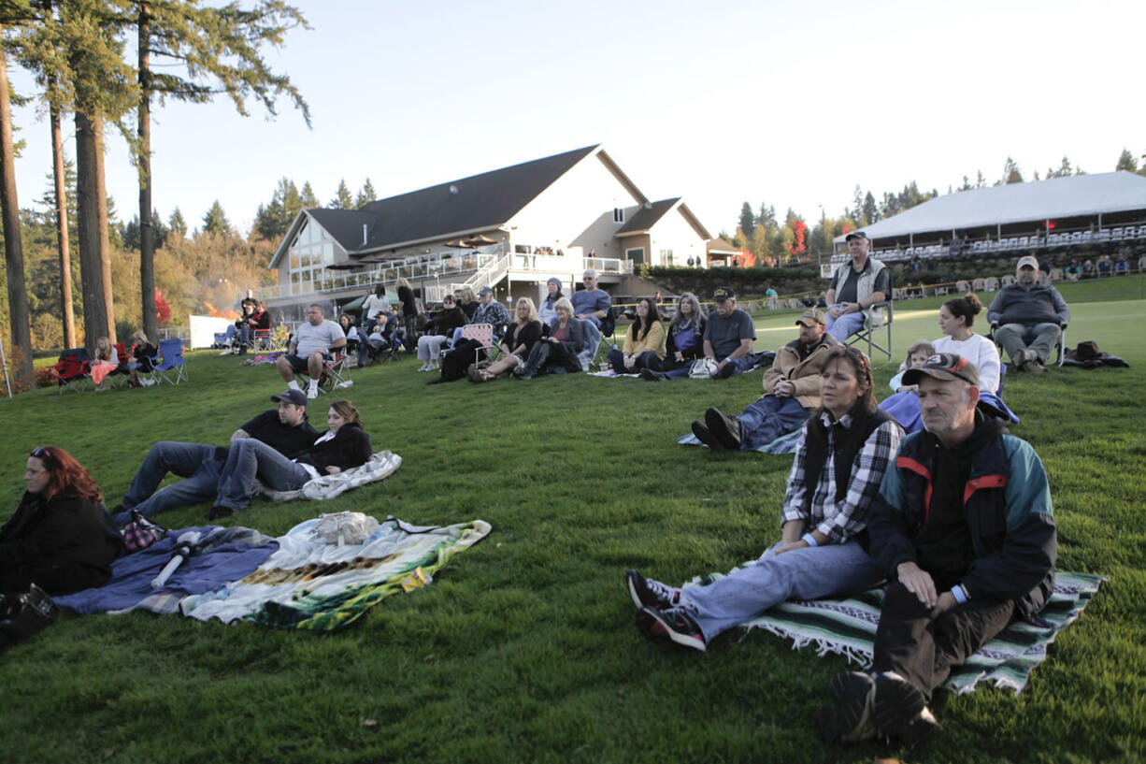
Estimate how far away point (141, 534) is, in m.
4.742
